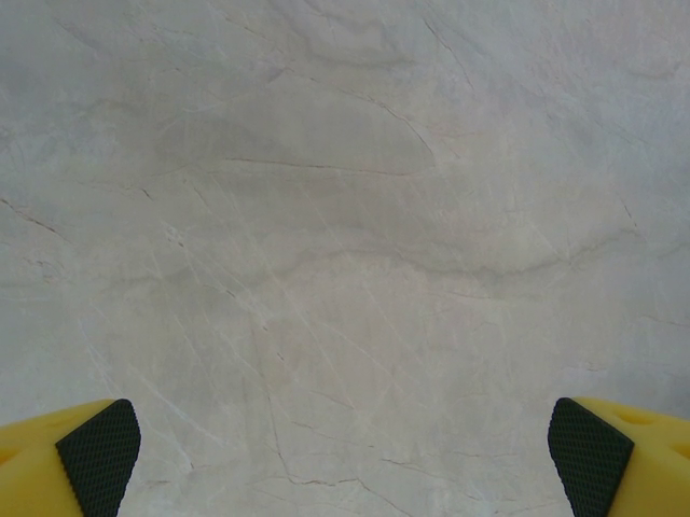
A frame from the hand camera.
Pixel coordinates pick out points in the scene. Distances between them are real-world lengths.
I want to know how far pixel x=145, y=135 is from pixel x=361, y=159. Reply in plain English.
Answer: I get 10.9 centimetres.
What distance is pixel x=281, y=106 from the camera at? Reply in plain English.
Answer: It's 21.8 centimetres away.
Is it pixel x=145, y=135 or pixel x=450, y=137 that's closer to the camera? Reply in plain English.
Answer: That would be pixel x=145, y=135.
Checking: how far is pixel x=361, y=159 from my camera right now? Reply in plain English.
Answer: It's roughly 23.1 centimetres from the lens.
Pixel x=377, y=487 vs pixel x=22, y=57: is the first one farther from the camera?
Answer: yes
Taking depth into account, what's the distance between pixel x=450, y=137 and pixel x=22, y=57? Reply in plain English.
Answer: It comes to 21.6 centimetres.
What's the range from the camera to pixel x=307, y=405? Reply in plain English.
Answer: The depth is 21.1 centimetres.
